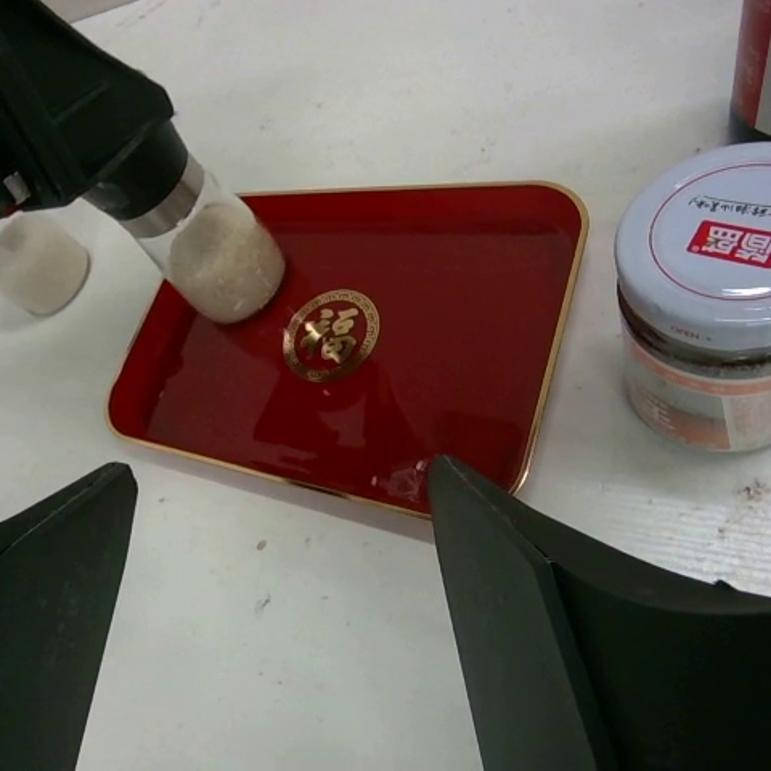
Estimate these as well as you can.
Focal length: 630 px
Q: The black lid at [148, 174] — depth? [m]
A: 0.278
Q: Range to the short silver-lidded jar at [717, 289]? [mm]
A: 162
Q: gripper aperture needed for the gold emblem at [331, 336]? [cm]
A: 5.4
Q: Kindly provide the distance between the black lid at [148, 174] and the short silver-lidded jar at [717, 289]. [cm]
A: 22.1
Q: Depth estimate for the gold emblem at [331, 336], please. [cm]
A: 33.3
